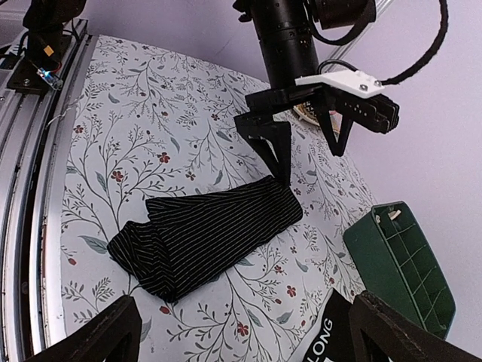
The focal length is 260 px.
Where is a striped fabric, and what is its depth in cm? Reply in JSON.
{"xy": [194, 237], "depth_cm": 28.3}
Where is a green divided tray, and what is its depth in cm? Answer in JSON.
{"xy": [394, 258], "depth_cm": 35.8}
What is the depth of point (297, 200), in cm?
42.2
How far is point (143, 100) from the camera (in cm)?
39.6
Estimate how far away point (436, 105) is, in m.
0.510
